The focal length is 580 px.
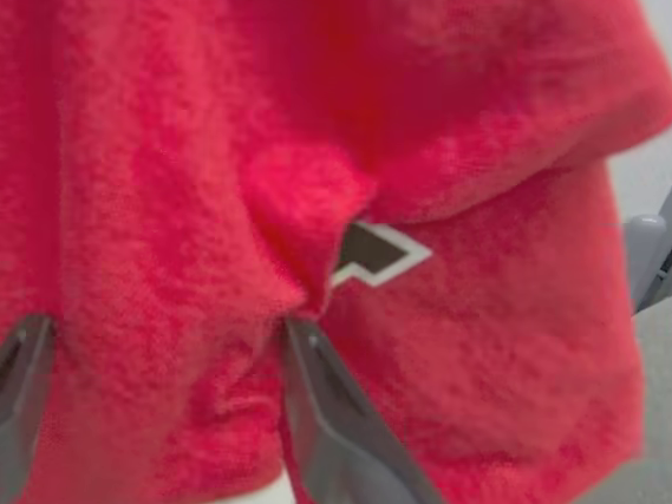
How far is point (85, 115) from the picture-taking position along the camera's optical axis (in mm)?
92

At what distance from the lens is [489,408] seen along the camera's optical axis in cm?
12.4

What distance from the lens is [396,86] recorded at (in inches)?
4.14

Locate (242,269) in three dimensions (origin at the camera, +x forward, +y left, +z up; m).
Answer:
(0.101, 0.016, -0.003)

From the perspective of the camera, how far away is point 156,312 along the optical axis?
0.098m

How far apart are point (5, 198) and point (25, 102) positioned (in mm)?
18

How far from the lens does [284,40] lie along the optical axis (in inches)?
4.10

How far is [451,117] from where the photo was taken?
0.347 ft

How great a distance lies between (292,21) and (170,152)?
0.100 ft

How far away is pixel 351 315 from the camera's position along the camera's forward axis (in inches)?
4.72

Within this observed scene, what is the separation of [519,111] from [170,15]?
58 millimetres

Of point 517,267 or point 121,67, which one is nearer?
point 121,67

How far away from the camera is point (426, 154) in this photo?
10.7 centimetres

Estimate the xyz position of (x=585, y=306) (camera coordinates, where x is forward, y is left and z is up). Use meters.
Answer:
(0.123, -0.045, -0.011)

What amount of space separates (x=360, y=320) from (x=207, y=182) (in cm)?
4.2

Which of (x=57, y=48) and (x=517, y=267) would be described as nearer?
(x=57, y=48)

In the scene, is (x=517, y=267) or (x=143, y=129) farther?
(x=517, y=267)

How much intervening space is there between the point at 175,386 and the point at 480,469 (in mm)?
67

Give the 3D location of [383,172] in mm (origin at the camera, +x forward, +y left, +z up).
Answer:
(110, -8, 14)

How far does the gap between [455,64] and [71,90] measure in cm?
6.2

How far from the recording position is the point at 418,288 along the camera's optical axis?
0.119 m
